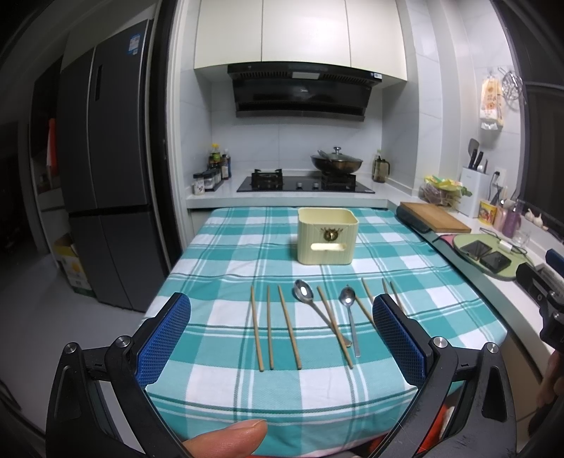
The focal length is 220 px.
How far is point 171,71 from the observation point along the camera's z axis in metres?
0.681

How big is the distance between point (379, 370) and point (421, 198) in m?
1.110

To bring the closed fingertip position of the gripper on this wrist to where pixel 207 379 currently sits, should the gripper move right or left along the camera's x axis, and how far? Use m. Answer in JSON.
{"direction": "left", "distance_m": 0.116}

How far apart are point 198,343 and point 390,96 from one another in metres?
1.705

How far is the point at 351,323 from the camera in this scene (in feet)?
1.293

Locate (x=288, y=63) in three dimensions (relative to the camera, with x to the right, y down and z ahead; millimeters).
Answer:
(44, -921, 914)

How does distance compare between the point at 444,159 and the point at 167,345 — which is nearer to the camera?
the point at 167,345

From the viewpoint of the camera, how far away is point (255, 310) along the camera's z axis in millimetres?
437

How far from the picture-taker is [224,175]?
140.1 cm

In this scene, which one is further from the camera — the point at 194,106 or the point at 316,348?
the point at 194,106

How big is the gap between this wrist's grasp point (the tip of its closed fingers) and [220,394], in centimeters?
26.2

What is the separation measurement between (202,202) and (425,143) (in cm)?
128.0

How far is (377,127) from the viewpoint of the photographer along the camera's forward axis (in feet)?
4.553

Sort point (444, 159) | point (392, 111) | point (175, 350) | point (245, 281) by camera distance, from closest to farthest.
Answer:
1. point (175, 350)
2. point (245, 281)
3. point (444, 159)
4. point (392, 111)

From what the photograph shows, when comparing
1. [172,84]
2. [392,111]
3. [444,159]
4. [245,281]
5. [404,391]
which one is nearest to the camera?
[404,391]

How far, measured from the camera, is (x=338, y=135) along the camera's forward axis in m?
1.423

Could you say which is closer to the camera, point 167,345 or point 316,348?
point 167,345

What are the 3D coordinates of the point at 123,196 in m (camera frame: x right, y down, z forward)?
(-0.835, -0.198, 0.934)

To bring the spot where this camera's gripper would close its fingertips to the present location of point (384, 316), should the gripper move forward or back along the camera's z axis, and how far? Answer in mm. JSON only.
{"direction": "back", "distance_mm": 37}

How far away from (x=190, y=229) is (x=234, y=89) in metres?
0.887

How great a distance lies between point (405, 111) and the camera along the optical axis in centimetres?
102.9

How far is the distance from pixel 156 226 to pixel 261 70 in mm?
1002

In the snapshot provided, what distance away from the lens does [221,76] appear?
1.116 meters

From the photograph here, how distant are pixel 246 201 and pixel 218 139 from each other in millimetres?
717

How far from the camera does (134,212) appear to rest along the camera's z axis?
967mm

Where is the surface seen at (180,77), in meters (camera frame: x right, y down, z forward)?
(-0.474, -0.741, 0.759)

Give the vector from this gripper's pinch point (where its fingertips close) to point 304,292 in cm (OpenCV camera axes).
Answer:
(5.3, 9.6, 33.7)
